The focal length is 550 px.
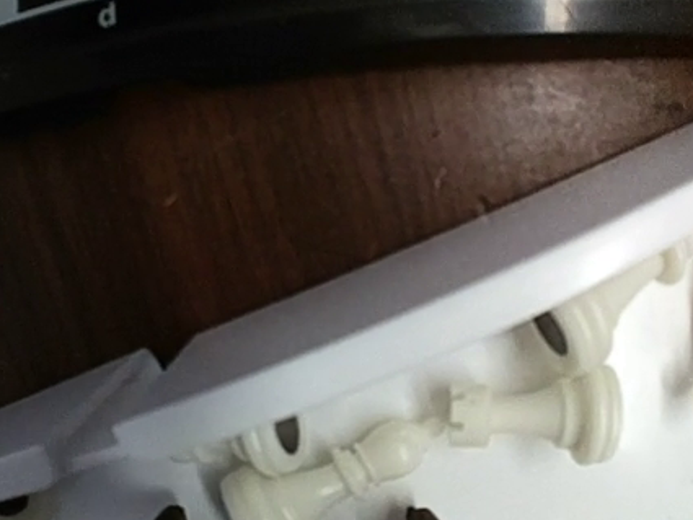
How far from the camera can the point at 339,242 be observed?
93mm

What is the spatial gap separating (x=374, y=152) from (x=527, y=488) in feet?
0.23

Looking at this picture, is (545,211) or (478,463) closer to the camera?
(545,211)

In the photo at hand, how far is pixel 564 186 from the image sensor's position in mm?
85

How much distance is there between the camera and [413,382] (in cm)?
9.2

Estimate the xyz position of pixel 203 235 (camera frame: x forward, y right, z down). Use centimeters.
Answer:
(9.2, -2.5, -0.4)

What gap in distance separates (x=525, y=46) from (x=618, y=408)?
62 millimetres

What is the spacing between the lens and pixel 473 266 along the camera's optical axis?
6.0 cm

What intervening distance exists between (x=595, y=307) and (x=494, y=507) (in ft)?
0.15

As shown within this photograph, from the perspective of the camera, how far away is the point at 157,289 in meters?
0.09

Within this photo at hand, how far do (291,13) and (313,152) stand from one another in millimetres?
25

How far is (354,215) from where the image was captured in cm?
9.2

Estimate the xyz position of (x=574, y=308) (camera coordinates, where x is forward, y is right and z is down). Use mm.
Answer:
(74, 33, 7)

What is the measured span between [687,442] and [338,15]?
0.343 ft

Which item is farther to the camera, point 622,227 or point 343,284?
point 343,284

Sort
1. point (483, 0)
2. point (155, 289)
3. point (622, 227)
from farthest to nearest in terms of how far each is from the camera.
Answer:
point (155, 289), point (483, 0), point (622, 227)

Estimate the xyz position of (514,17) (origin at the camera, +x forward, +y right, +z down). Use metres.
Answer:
(0.073, 0.025, -0.035)

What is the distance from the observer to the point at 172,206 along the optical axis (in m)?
0.09

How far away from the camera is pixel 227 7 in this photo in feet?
0.24

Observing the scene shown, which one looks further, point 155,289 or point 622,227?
point 155,289

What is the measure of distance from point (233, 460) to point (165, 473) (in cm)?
1.4

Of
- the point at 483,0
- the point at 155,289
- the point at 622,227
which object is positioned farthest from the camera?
the point at 155,289

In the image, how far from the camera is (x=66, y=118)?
0.09m
